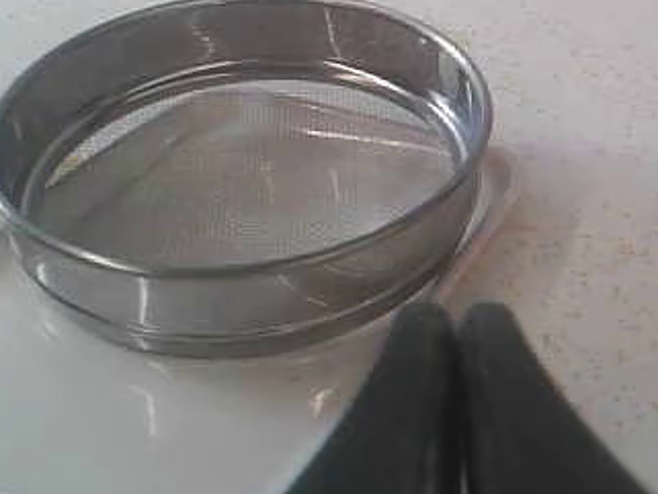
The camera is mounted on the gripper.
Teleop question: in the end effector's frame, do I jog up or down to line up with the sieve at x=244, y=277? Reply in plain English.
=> In the gripper's own frame, the vertical direction toward the sieve at x=244, y=277 is down.
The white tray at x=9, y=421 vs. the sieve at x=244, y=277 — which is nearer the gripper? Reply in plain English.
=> Out of the white tray at x=9, y=421 and the sieve at x=244, y=277, the TCP is closer to the sieve.
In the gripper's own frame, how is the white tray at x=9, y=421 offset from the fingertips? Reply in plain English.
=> The fingertips will meet the white tray at x=9, y=421 after a gripper-frame move of 144 mm to the left, 145 mm down and 189 mm forward.
